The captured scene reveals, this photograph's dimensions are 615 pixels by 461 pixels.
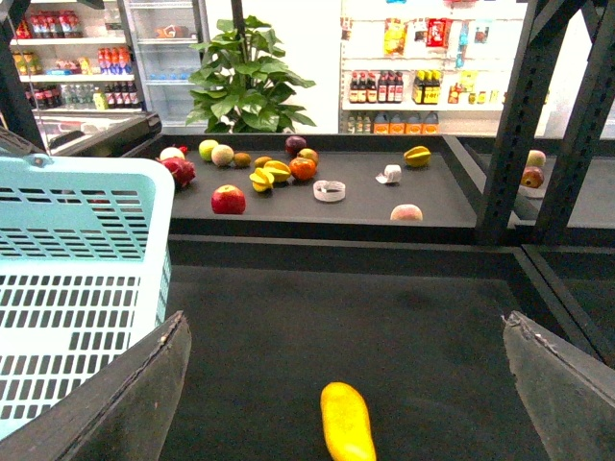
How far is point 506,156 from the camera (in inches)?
28.19

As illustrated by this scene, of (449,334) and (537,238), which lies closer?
(449,334)

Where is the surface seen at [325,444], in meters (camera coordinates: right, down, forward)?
(0.023, 0.280, 0.509)

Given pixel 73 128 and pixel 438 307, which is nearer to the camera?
pixel 438 307

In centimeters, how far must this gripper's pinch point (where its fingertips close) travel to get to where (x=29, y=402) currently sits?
48.1

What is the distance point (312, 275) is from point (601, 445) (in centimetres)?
76.2

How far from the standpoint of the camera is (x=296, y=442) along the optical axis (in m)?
0.512

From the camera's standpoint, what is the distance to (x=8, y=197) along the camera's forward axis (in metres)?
0.410

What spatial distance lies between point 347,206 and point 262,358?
0.589 m

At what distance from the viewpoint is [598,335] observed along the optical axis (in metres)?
0.584

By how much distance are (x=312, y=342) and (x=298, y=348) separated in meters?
0.029

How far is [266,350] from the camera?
25.75 inches

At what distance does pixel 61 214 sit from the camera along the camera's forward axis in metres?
0.422

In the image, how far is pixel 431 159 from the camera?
1.439m

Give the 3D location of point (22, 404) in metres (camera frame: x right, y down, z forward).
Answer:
(-0.319, 0.190, 0.424)

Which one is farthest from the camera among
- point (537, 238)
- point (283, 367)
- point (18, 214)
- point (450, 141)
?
point (450, 141)

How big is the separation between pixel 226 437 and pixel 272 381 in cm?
10.7

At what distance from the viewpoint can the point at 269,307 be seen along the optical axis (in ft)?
2.443

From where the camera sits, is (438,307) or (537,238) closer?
(438,307)

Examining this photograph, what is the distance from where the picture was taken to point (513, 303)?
74.2 centimetres

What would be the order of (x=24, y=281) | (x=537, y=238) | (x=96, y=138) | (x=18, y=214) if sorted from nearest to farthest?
(x=18, y=214), (x=24, y=281), (x=537, y=238), (x=96, y=138)

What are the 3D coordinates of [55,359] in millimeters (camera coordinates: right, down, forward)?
(-308, 152, 461)

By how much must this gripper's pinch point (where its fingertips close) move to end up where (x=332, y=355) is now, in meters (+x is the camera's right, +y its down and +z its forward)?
(0.034, 0.180, 0.540)

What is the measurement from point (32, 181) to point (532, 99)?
2.437 ft

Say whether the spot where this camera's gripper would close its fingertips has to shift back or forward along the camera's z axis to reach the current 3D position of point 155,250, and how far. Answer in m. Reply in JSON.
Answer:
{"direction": "forward", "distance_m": 0.235}

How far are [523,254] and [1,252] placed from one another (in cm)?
88.9

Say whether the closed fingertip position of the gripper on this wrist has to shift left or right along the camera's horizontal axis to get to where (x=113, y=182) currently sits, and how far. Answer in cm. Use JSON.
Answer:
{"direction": "left", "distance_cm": 20.1}
